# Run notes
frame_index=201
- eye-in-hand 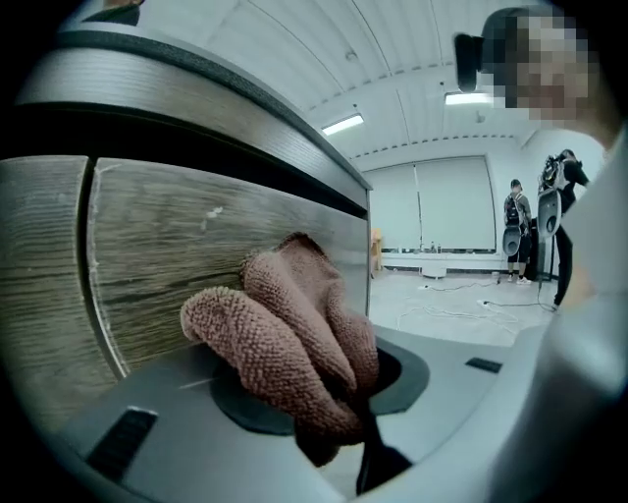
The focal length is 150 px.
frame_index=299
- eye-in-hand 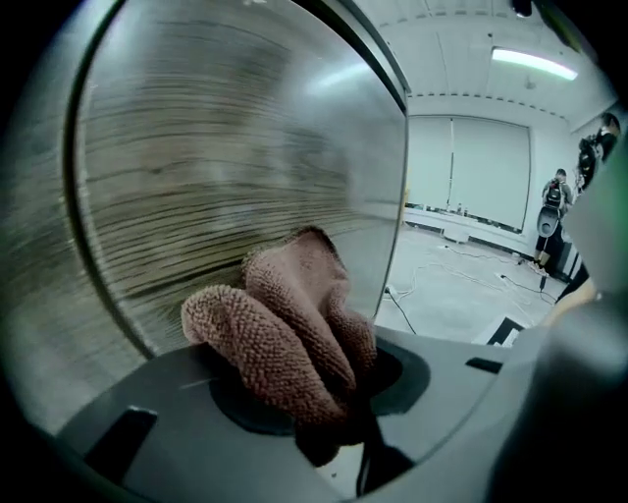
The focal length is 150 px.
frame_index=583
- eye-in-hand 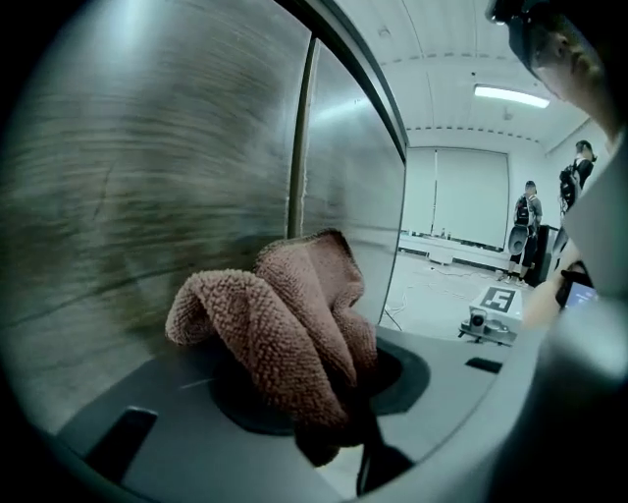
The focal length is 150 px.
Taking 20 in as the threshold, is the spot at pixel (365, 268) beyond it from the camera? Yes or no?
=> no
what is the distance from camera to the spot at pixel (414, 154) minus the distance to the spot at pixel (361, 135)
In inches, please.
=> 99.2
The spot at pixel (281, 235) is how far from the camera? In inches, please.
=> 3.1
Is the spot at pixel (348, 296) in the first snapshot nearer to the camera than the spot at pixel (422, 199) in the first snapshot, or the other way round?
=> spot at pixel (348, 296) in the first snapshot
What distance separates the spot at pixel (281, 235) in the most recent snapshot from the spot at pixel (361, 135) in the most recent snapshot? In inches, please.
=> 5.6
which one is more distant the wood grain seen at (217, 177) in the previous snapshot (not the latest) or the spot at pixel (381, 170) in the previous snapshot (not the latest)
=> spot at pixel (381, 170) in the previous snapshot (not the latest)
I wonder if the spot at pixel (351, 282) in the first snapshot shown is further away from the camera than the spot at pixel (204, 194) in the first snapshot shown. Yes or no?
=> yes
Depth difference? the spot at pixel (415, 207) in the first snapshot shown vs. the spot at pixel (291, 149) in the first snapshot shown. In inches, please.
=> 105.7
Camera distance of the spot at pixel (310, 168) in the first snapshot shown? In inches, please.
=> 5.8
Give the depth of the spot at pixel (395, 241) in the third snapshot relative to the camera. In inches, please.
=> 14.3
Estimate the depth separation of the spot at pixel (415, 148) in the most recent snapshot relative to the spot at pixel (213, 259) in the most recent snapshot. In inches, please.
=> 100.5
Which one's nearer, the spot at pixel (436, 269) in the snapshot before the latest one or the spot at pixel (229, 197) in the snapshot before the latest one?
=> spot at pixel (229, 197) in the snapshot before the latest one
